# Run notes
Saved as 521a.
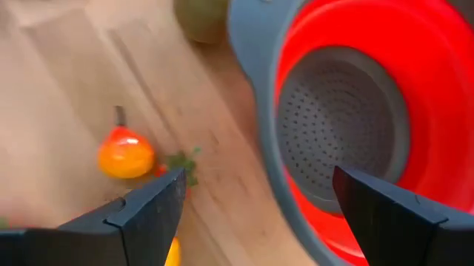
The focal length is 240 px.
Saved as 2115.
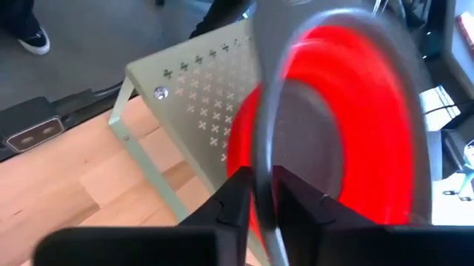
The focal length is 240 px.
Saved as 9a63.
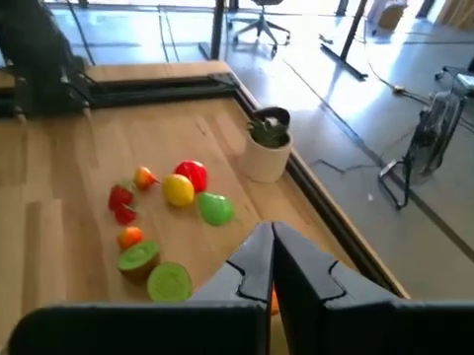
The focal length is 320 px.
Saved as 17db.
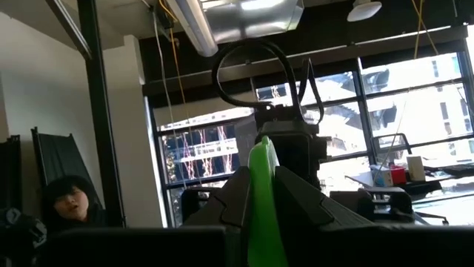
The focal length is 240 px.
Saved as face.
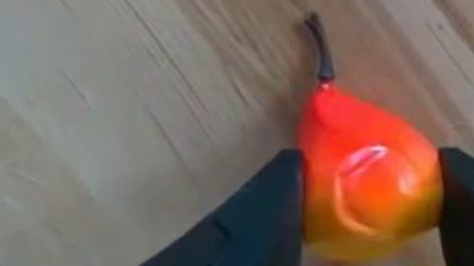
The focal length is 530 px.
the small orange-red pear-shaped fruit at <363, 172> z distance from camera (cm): 9
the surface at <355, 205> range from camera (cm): 9
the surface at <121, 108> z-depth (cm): 12
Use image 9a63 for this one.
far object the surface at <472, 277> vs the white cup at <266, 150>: surface at <472, 277>
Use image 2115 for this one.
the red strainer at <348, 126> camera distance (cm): 20
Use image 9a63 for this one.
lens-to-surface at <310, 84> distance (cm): 273
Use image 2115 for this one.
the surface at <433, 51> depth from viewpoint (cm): 62
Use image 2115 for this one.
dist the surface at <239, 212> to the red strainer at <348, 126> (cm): 17
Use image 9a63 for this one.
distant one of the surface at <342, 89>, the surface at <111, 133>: surface at <342, 89>
